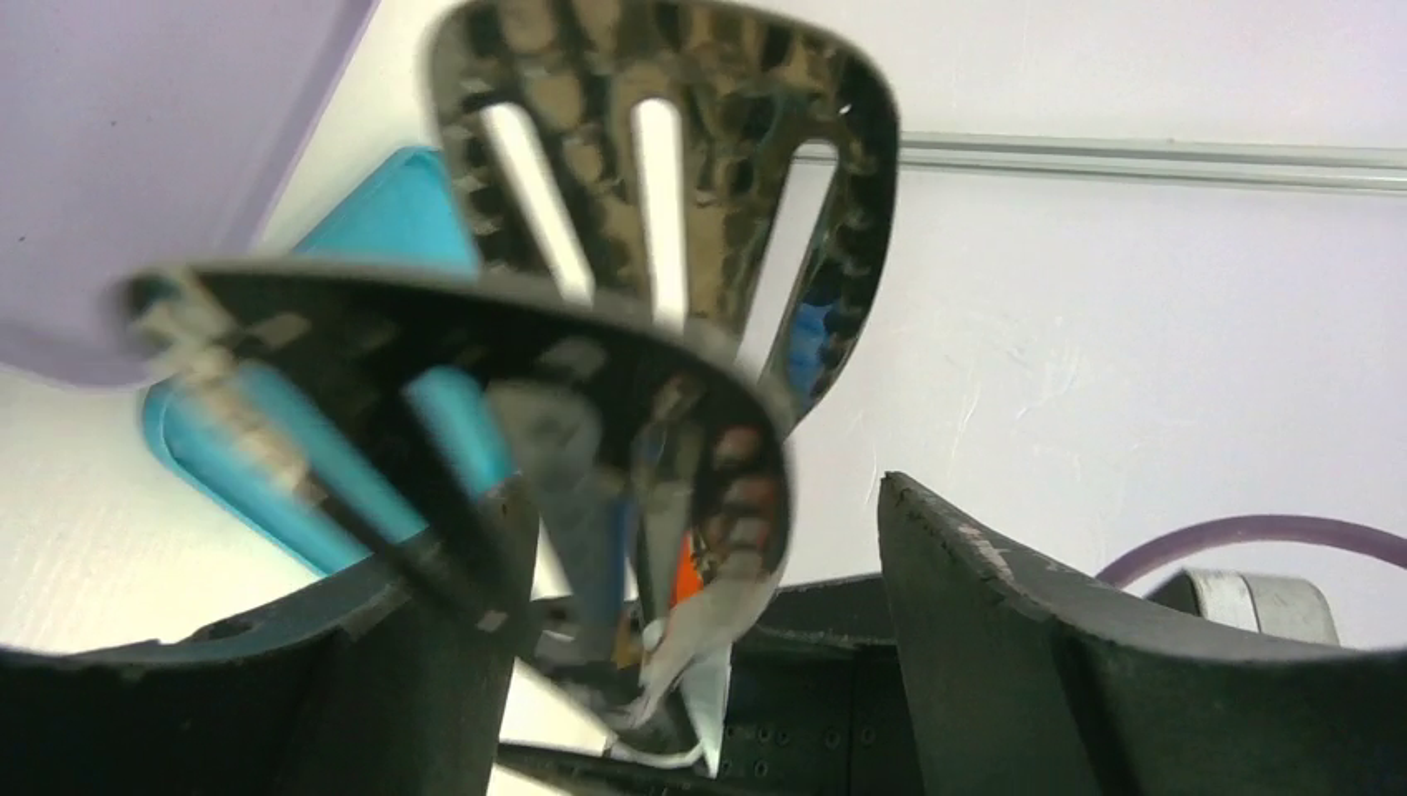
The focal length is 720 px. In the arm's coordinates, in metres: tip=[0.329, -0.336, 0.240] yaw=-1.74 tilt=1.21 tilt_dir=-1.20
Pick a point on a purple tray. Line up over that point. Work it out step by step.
Purple tray: pixel (163, 92)
Going straight down, the gripper lands at: (84, 358)
Error right in the picture ≈ 0.045 m
Error up in the picture ≈ 0.081 m
Picture right, in the arm's axes = (cos(yaw), sin(yaw)) = (cos(-1.74), sin(-1.74)) = (-0.168, -0.986)
Picture up, in the arm's axes = (-sin(yaw), cos(yaw)) = (0.986, -0.168)
Move = error right × picture right + error up × picture up = 0.045 × (-0.168, -0.986) + 0.081 × (0.986, -0.168) = (0.072, -0.058) m
Goal = tip + move = (0.329, -0.336) + (0.072, -0.058) = (0.401, -0.394) m
Distance to move = √(0.072² + (-0.058)²) = 0.092 m
Already lined up (within 0.02 m)? 0.092 ≥ 0.02, so no
